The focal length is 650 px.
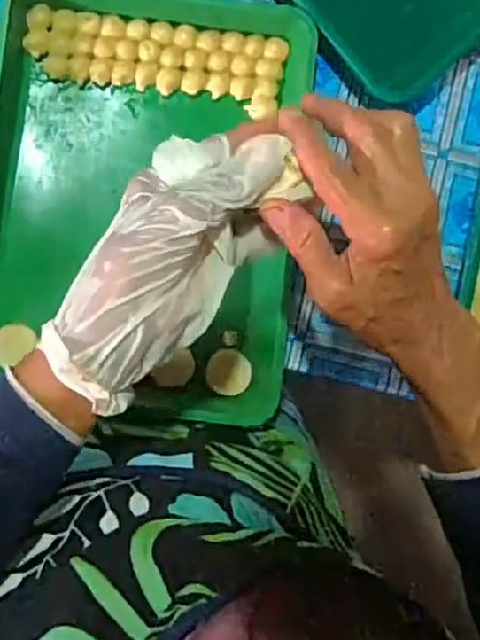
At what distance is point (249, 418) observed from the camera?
22.48 inches

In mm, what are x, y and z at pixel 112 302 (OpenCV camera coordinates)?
(-66, -10, 332)

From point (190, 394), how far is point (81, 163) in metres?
0.228

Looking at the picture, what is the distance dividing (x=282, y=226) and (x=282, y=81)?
26.4 cm

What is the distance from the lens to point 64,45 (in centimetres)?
53.1

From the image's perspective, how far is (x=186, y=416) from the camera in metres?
0.569

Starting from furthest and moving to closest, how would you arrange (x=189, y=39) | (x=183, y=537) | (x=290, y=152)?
(x=189, y=39) > (x=290, y=152) > (x=183, y=537)

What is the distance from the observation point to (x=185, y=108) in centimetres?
57.2

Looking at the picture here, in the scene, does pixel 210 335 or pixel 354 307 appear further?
pixel 210 335

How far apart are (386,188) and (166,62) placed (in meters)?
0.291

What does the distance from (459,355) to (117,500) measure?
220 mm

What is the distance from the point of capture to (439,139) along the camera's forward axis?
0.628 meters

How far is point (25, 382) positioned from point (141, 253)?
0.303 feet

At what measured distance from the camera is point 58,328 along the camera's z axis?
339mm

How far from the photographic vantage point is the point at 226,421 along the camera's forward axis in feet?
1.880

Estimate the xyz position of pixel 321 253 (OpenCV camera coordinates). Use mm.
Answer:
(43, -38, 364)

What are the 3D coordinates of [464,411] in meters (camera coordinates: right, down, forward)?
(0.119, 0.046, 0.385)

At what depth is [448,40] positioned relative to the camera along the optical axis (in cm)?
61.1

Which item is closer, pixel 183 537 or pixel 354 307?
pixel 183 537

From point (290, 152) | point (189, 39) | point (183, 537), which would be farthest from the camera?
point (189, 39)

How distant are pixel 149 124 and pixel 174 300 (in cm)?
28.0

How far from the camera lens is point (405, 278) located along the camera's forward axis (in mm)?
364

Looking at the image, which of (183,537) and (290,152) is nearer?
(183,537)
